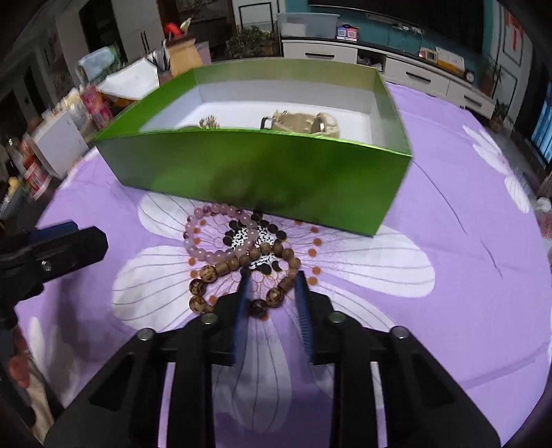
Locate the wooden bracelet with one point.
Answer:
(242, 265)

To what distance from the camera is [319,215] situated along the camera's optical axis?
144 mm

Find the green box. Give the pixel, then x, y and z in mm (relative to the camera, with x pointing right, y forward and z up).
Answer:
(262, 172), at (-6, 127, 31)

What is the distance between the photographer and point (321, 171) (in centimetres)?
11.2

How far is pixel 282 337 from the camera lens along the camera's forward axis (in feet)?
0.371

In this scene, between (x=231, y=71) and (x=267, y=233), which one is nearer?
(x=267, y=233)

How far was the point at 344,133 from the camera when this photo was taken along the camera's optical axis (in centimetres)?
22.0

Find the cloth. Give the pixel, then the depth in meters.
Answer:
(449, 214), 0.149 meters

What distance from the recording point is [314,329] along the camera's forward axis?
0.241ft

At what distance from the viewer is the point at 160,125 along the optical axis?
9.52 inches

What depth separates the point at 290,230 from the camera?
0.155 metres

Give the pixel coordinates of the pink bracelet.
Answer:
[214, 241]

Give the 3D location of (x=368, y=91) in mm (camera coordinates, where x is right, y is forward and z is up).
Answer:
(126, 218, 173)

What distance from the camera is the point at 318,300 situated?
0.300 feet

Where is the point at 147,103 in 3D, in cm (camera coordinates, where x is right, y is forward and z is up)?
(-16.2, 20.6, 15.5)

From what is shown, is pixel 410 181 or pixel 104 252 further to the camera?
pixel 410 181

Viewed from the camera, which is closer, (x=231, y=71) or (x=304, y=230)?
(x=304, y=230)

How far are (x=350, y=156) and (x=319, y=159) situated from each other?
0.054 feet

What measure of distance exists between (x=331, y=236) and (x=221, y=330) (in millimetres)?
103

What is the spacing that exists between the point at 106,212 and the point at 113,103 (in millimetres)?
355

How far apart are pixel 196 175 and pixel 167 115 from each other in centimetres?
18.0
